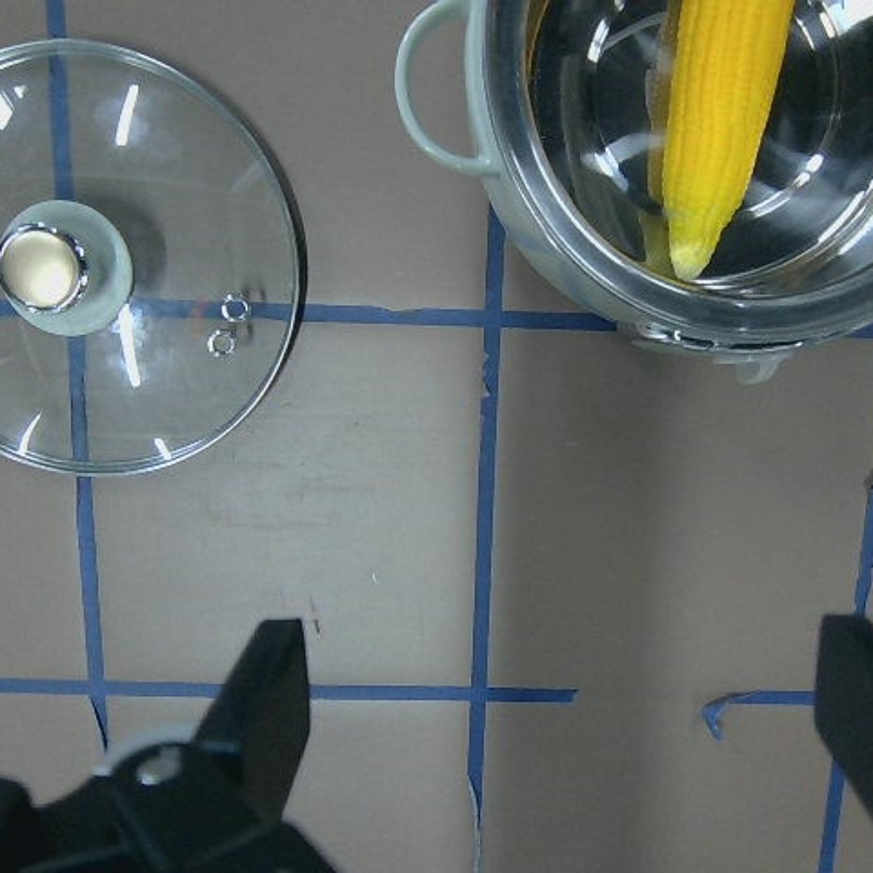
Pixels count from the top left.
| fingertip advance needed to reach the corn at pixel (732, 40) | 25.5 cm |
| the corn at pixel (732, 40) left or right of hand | Right |
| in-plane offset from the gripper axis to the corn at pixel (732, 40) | 8.5 cm right, then 16.3 cm up |
